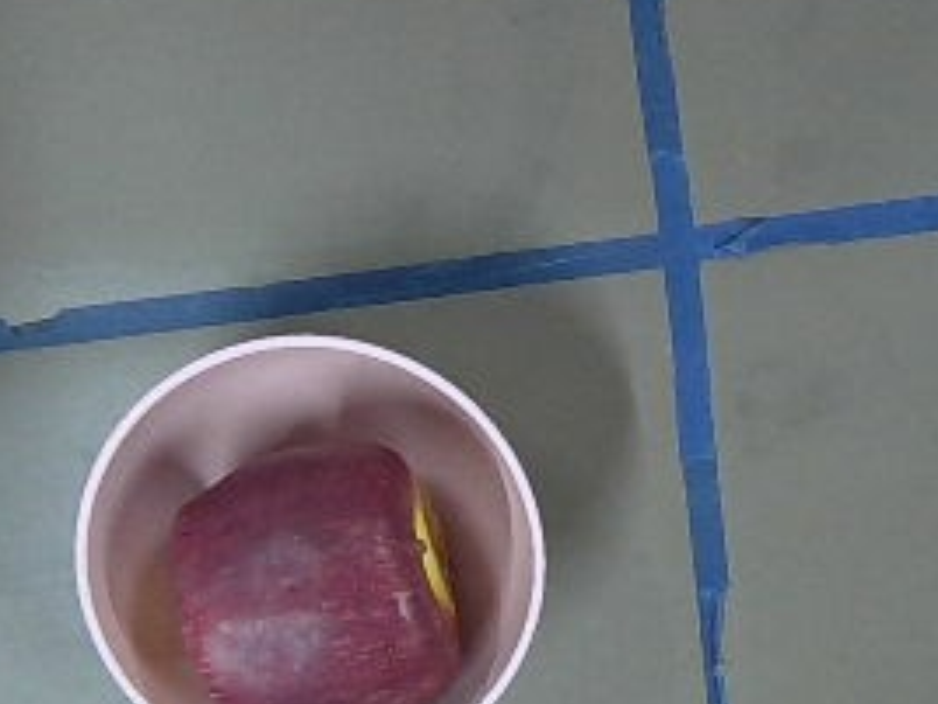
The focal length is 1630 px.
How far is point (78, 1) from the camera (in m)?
0.434
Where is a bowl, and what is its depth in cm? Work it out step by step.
Pixel: (236, 404)
Endpoints: (75, 560), (544, 560)
Size in the image = 544 - 75 = 469 px
Actual size ≈ 12.0 cm
Depth = focal length · actual size / size in the image = 1630 · 12.0 / 469 = 41.7 cm
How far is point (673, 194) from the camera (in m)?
0.448
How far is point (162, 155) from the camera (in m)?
0.444
